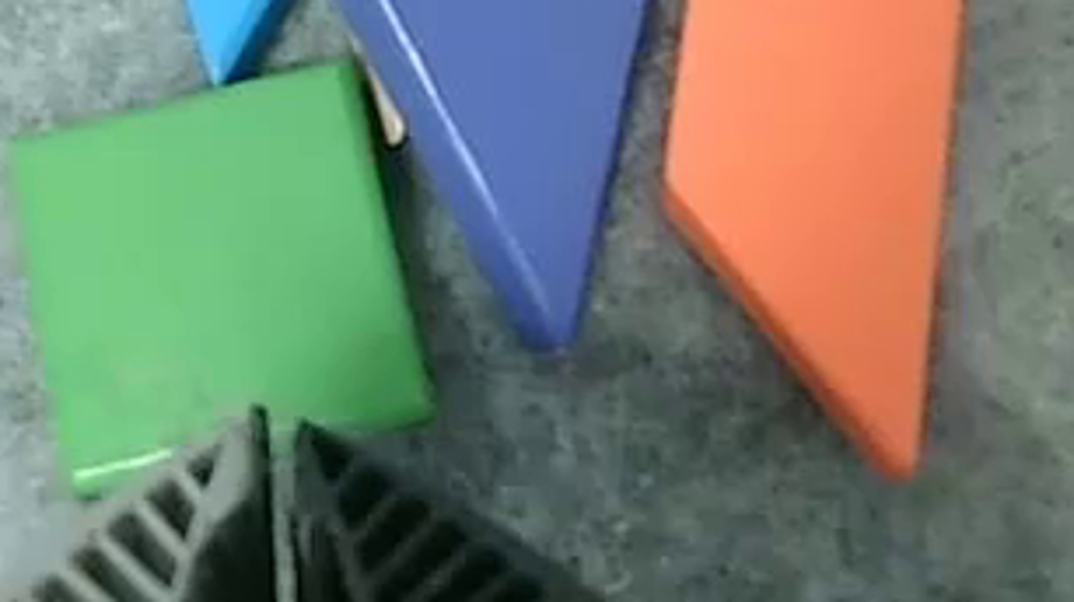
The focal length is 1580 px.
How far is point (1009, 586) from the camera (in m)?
0.143
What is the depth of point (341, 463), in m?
0.128
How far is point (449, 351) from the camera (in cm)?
15.3
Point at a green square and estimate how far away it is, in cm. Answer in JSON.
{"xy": [208, 232], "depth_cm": 14.2}
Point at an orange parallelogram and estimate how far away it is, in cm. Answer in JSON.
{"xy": [806, 162], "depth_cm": 14.3}
